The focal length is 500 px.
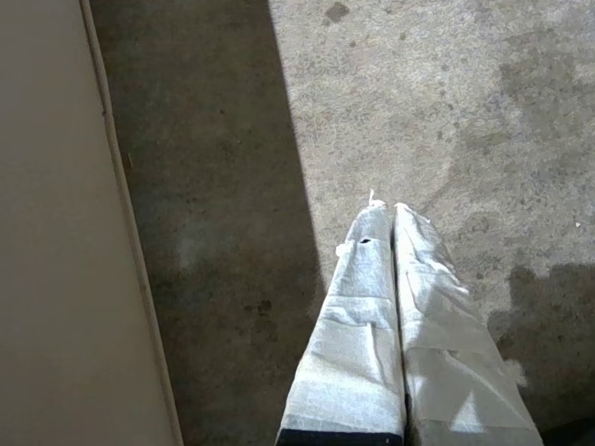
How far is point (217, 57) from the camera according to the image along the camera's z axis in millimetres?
566

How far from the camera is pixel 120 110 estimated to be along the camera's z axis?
1.908 feet

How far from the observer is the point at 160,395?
409mm

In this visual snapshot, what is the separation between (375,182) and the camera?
0.547 m

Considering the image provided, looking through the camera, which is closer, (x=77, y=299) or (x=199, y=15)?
(x=77, y=299)

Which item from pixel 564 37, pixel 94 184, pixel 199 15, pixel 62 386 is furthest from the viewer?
pixel 199 15

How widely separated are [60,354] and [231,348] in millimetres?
321

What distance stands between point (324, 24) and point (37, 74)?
33.3cm

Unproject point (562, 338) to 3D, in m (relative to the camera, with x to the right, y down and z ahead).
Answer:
(0.297, 0.129, 0.526)

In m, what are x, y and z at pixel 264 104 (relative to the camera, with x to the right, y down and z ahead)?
(-0.035, -0.130, 0.561)

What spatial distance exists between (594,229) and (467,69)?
22.3 cm

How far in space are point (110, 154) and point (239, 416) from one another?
33.7 centimetres

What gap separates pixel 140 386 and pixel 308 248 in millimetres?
243

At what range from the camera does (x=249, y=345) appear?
0.573 metres

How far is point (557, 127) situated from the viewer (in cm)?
51.6

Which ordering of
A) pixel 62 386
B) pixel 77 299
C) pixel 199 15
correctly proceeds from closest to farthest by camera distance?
1. pixel 62 386
2. pixel 77 299
3. pixel 199 15

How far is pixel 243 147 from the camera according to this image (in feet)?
1.855

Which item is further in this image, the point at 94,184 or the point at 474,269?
the point at 474,269

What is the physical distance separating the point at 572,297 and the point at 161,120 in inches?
19.67

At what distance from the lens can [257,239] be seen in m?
0.567

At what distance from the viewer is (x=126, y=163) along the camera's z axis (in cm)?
58.1

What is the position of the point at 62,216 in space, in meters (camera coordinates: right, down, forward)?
(-0.132, -0.003, 0.294)
